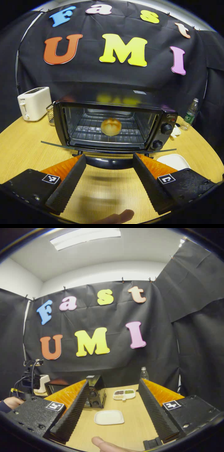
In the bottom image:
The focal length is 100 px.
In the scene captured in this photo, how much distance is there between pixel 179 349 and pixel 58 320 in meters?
1.438

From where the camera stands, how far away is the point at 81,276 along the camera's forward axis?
4.813 ft

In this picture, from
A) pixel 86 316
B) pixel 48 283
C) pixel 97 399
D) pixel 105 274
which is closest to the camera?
pixel 97 399

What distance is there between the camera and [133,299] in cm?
111.1

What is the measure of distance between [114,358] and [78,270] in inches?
84.99

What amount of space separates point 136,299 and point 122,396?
115.8 centimetres

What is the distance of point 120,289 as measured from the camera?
115.3 centimetres

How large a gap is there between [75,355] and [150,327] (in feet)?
2.903

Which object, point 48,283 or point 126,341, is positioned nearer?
point 126,341

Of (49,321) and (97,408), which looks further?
(49,321)

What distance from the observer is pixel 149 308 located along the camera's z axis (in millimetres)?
1048

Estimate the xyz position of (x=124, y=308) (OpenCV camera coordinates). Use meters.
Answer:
(0.141, -0.418, 1.092)

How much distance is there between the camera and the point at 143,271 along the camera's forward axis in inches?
49.73

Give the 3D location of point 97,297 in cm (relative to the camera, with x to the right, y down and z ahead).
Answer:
(-18.1, -60.0, 113.8)

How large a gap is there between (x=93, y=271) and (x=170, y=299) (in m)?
1.495

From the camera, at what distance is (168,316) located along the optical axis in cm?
101.0

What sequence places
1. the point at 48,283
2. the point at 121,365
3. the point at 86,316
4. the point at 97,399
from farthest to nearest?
the point at 48,283, the point at 86,316, the point at 121,365, the point at 97,399

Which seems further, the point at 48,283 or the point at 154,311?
the point at 48,283

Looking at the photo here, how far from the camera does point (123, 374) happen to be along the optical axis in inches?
36.39

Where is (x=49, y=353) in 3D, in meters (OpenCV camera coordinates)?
(-0.748, 0.173, 1.000)

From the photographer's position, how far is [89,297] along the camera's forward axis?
1.136 meters

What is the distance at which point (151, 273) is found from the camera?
1232 mm

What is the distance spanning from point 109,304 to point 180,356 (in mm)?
1039
